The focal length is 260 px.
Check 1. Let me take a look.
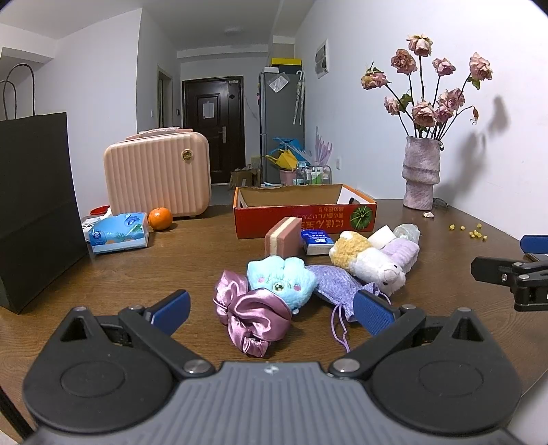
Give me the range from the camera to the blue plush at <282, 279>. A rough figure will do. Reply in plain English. 12 in.
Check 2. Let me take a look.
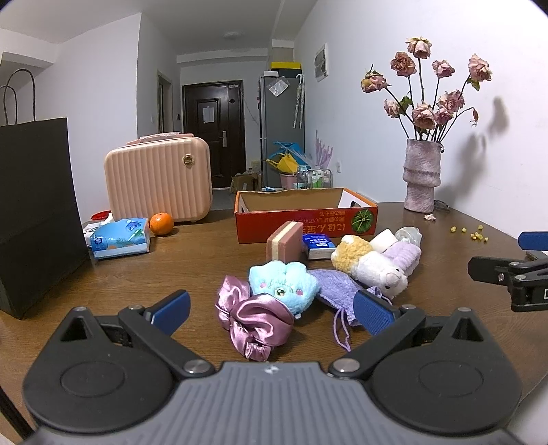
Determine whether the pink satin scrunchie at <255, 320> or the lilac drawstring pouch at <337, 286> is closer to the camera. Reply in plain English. That would be the pink satin scrunchie.
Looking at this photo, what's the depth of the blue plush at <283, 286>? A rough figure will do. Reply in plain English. About 12 in.
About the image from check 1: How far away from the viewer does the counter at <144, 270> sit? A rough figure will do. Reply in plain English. Roughly 17 in.
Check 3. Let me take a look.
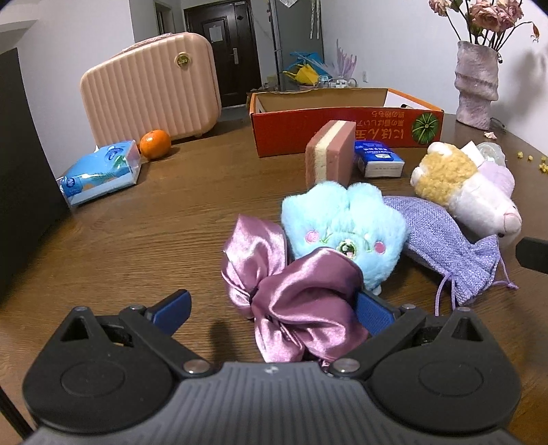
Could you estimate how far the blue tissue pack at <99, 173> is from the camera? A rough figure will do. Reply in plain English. I'd estimate 13 in.
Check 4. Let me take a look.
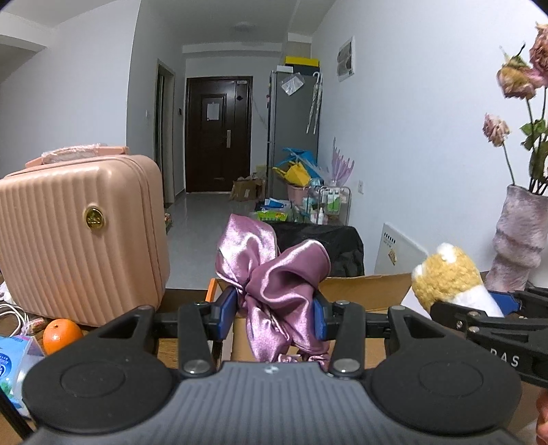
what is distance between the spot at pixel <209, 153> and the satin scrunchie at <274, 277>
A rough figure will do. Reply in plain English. Straight line: 179 in.
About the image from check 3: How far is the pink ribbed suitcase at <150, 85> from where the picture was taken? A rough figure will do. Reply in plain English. About 16 in.
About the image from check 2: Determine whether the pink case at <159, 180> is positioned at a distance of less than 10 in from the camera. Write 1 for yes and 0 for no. 0
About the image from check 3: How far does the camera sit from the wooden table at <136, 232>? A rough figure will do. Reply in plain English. Maybe 11 in.
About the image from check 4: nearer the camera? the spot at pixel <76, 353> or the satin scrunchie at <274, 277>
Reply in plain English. The spot at pixel <76, 353> is the nearer one.
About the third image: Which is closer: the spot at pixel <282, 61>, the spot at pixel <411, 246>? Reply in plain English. Going with the spot at pixel <411, 246>.
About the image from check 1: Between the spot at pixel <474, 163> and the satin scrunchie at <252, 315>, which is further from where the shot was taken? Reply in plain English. That's the spot at pixel <474, 163>.
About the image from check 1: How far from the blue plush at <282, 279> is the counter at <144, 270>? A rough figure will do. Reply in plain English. It comes to 11 in.
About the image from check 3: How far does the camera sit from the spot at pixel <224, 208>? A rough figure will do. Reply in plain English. It's 11 in away.
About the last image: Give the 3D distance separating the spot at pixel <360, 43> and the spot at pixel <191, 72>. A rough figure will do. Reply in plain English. It comes to 133 in.
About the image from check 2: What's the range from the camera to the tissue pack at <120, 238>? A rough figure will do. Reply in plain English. I'd estimate 19 in.
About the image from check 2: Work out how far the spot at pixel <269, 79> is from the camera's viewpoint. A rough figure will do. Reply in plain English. That's 111 in.
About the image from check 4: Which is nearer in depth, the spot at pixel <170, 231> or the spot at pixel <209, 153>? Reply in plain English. Looks like the spot at pixel <170, 231>.
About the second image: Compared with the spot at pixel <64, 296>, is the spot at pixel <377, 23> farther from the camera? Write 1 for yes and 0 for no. 1
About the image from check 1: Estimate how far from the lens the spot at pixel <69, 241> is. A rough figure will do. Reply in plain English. Depth: 16 in.
